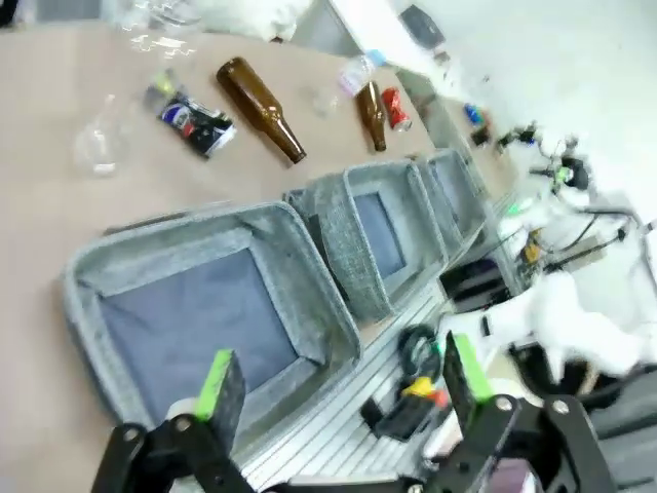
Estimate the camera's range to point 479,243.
200.1 centimetres.
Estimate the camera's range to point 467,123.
200.0 centimetres.
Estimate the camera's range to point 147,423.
29.6 centimetres.
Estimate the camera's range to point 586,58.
221.5 centimetres.
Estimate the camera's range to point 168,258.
37.7 centimetres.
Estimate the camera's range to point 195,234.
40.1 centimetres.
